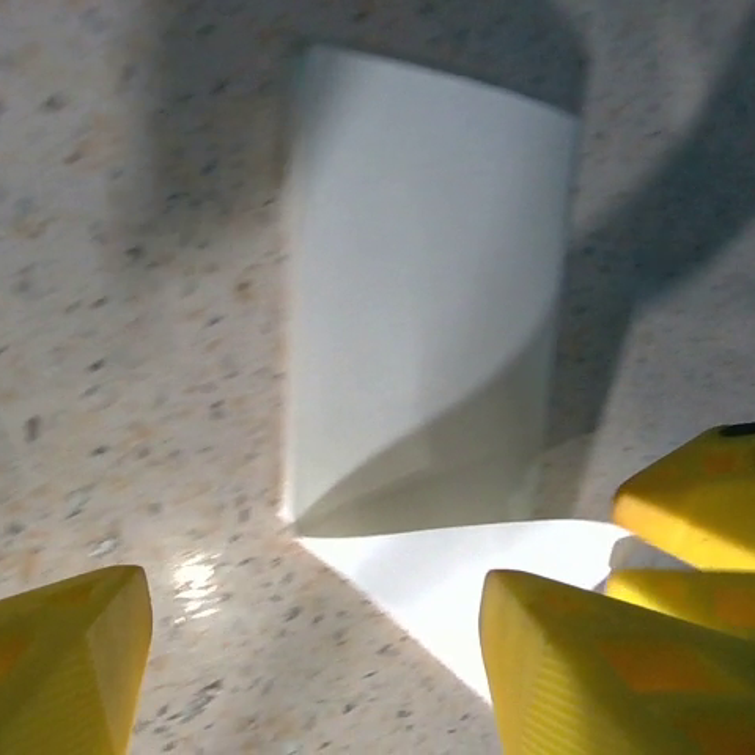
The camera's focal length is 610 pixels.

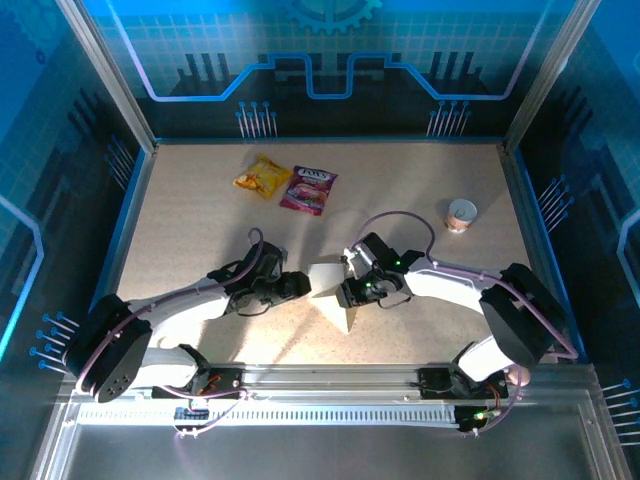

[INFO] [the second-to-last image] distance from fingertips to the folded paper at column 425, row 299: 3.4 inches
